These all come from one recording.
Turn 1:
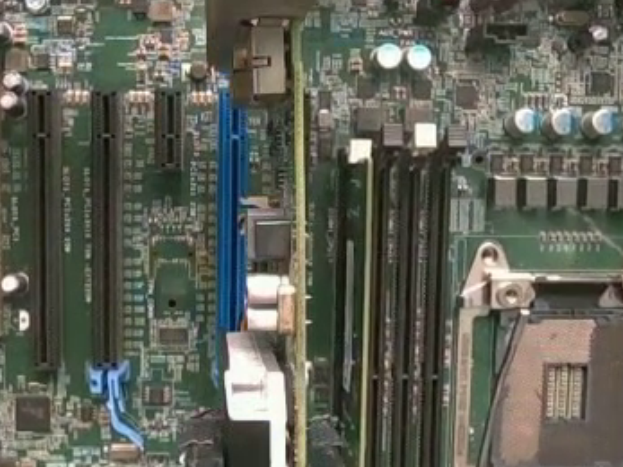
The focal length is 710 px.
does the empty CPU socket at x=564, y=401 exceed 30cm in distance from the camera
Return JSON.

{"estimate": false}

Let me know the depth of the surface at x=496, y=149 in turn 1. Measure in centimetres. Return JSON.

{"estimate_cm": 24.7}

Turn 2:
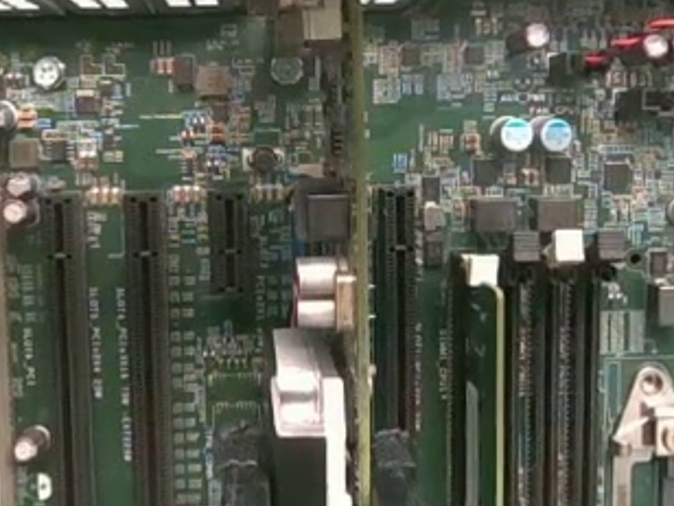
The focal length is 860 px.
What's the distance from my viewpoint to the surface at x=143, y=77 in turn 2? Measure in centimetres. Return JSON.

{"estimate_cm": 20.7}

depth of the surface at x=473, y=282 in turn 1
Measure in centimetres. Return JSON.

{"estimate_cm": 24.9}

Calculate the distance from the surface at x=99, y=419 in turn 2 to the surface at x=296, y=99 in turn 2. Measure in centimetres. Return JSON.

{"estimate_cm": 9.5}

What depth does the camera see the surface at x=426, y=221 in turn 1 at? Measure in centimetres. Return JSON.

{"estimate_cm": 24.4}

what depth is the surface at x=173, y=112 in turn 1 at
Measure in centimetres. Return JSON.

{"estimate_cm": 22.0}

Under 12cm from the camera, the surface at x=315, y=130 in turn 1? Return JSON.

{"estimate": false}

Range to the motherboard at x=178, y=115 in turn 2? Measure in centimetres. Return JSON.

{"estimate_cm": 20.9}

